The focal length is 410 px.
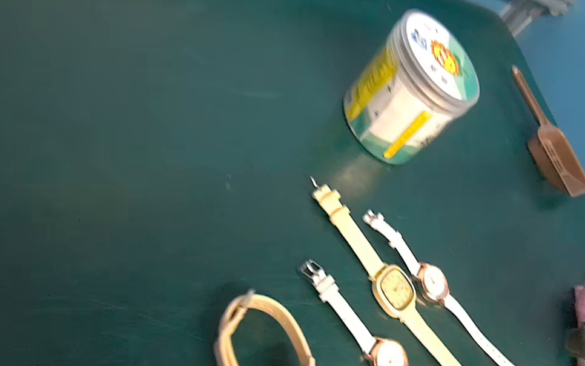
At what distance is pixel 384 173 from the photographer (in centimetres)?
34.9

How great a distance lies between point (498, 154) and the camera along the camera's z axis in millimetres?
454

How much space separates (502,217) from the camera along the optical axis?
0.405 meters

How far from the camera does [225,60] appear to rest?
329 mm

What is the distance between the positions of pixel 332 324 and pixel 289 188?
0.095 meters

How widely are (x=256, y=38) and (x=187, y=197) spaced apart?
15.0cm

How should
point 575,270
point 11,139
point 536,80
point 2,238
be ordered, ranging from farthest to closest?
point 536,80
point 575,270
point 11,139
point 2,238

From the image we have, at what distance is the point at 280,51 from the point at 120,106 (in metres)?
0.138

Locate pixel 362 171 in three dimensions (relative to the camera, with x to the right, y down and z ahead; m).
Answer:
(0.060, -0.008, 0.338)

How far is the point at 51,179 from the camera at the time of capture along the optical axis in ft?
0.789

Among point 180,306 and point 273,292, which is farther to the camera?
point 273,292

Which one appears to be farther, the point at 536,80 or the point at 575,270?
the point at 536,80

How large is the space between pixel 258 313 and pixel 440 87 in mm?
193

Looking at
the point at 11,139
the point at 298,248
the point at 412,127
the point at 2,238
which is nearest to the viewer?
the point at 2,238

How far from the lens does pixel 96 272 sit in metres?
0.226

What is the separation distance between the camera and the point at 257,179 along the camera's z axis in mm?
291

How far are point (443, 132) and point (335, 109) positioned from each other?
0.456 ft

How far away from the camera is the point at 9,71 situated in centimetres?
26.0

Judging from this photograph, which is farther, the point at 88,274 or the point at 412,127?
the point at 412,127

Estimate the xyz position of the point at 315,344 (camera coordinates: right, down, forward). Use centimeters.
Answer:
(1.5, 9.5, 25.1)

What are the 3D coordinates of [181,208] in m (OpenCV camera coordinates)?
(-0.061, 0.016, 0.260)

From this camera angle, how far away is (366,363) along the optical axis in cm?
25.9

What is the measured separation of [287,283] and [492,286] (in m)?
0.208
